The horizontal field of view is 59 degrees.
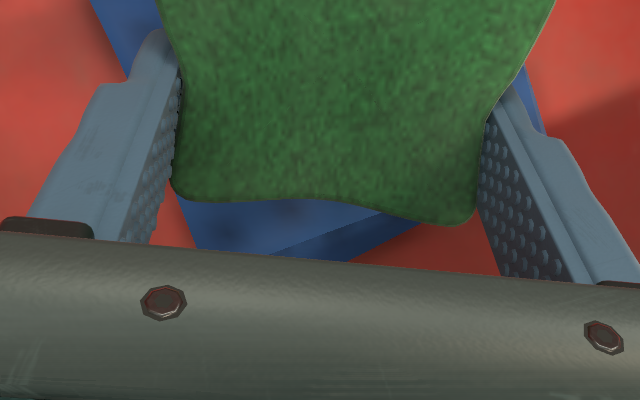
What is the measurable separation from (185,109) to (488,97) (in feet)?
0.224

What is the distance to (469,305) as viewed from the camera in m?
0.067

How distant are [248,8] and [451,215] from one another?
0.217ft

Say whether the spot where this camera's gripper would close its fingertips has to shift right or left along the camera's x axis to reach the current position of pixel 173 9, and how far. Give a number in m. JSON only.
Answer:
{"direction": "left", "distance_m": 0.034}

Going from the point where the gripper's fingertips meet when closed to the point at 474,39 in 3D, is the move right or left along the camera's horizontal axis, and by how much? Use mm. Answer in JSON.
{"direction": "right", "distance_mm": 32}

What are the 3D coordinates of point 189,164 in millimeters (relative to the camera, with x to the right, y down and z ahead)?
(-29, -8, 127)

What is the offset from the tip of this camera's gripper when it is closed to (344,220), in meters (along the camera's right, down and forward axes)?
(0.006, 0.038, 0.058)

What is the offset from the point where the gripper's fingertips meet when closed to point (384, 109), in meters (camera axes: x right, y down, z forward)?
(0.012, 0.010, -0.021)

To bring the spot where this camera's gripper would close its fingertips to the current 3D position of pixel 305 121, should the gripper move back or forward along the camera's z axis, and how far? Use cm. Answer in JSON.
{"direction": "back", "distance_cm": 2.1}

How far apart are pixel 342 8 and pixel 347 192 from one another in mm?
41

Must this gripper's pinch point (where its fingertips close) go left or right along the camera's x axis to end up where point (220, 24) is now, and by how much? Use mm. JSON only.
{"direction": "left", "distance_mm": 24}

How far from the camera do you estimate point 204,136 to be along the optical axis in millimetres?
126

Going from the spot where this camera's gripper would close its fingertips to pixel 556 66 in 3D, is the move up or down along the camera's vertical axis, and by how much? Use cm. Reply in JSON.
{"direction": "up", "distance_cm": 2.0}

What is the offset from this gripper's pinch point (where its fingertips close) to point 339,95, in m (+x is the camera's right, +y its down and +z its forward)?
(0.002, 0.007, -0.022)

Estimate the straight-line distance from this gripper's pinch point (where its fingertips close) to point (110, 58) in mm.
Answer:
93

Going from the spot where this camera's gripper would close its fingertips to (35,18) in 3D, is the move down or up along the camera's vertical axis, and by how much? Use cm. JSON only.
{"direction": "up", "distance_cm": 3.2}

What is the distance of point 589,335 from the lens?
0.066 m

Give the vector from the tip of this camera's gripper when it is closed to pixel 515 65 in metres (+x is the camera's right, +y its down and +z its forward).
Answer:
(0.042, 0.000, -0.021)

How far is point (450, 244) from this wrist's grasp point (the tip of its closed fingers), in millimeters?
104

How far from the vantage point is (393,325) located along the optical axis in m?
0.063
